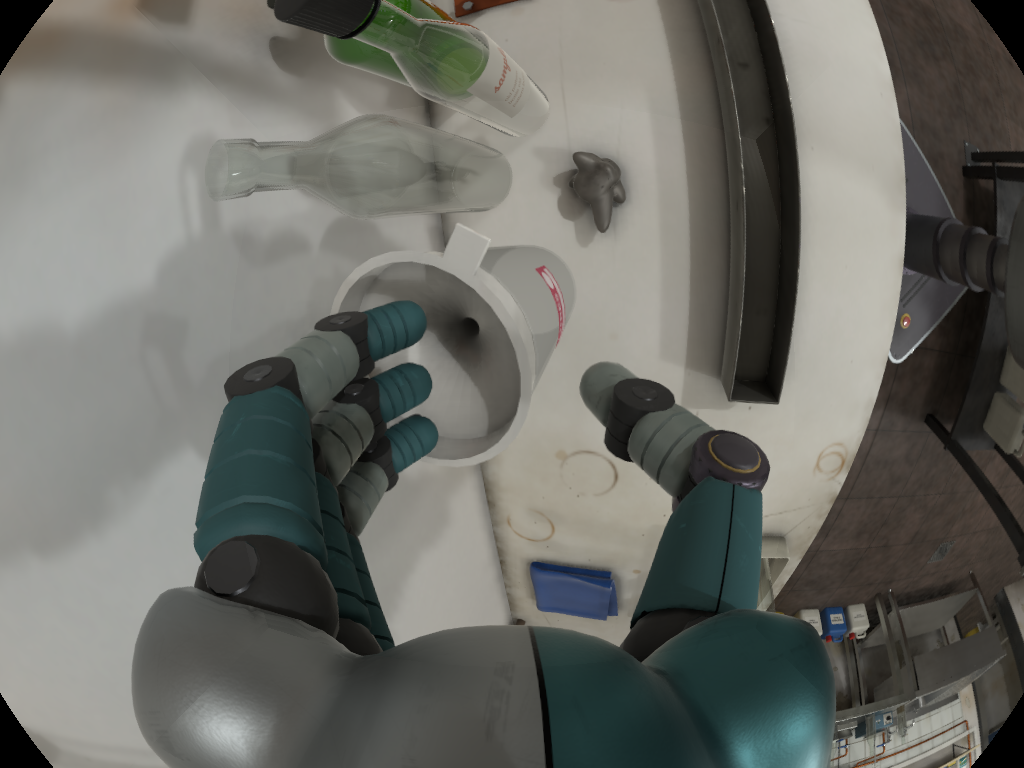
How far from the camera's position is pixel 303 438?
0.089m

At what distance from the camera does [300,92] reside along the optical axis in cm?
18.2

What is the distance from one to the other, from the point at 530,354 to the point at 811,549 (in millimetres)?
2191

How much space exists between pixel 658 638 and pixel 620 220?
361 millimetres

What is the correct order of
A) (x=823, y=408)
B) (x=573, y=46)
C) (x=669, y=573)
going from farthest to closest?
(x=823, y=408) > (x=573, y=46) > (x=669, y=573)

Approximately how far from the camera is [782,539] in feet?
1.345

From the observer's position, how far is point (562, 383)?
442 millimetres

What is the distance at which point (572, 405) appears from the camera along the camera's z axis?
451mm

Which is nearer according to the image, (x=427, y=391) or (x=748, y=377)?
(x=427, y=391)

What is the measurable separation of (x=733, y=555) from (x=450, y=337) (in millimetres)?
244

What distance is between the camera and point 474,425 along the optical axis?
0.257 metres

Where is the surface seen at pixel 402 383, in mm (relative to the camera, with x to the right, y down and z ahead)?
(-57, 0, 183)

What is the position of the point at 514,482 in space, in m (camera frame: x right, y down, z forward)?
(0.004, 0.153, 0.545)

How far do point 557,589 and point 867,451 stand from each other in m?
1.585

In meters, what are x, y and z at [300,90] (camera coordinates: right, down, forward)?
(-0.166, -0.231, 0.181)

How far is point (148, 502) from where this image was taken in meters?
0.123

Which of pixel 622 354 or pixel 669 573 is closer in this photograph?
pixel 669 573

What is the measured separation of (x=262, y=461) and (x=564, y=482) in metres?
0.480

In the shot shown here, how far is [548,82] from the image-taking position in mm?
287

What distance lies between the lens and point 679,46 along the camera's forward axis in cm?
22.2

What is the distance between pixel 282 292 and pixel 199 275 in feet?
0.224

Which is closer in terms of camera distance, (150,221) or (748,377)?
(150,221)

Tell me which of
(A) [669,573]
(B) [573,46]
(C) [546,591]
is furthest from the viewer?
(C) [546,591]
